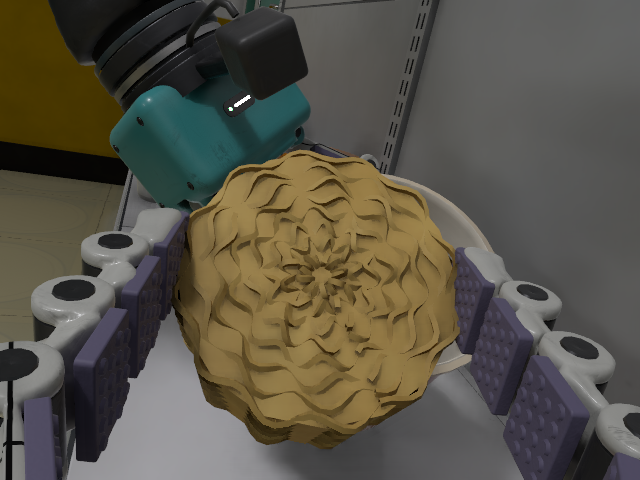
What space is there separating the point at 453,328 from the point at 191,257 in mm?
75

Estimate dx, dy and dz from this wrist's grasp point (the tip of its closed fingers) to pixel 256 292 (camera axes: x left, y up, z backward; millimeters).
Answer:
(18, -2, 1)

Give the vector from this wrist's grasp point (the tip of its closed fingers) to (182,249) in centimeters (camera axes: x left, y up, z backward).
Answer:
(3.8, 1.0, -0.1)

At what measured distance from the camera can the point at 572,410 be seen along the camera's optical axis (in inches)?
3.81

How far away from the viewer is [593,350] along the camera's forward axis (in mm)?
114

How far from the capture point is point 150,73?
9.42 inches

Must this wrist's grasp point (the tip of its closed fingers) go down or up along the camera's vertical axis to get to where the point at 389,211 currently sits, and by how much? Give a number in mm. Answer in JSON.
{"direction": "up", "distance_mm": 21}

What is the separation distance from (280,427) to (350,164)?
0.08 m

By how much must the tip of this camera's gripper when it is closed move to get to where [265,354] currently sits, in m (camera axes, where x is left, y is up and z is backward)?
(0.015, -0.017, 0.007)

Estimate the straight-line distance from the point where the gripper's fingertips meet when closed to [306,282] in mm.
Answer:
5

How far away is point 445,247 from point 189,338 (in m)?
0.08

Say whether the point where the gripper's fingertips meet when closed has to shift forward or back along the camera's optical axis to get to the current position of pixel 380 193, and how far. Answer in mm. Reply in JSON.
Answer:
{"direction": "forward", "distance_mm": 19}

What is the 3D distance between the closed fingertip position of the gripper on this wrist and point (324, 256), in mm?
10

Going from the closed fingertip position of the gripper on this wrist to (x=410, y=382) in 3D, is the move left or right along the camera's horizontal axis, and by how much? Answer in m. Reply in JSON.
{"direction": "right", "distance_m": 0.023}

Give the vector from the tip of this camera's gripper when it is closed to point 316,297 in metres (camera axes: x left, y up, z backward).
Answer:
(0.001, -0.003, -0.002)

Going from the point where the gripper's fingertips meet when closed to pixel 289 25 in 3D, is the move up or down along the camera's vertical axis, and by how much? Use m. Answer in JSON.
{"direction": "up", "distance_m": 0.088}

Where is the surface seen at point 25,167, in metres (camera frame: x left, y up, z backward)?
(1.549, 0.381, -2.879)

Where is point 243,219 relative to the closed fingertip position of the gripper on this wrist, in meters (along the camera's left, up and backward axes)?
(0.023, 0.019, -0.009)

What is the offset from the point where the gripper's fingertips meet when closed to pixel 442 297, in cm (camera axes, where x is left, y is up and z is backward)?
(-3.4, -0.4, -0.7)

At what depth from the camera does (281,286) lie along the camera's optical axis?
5.88 inches
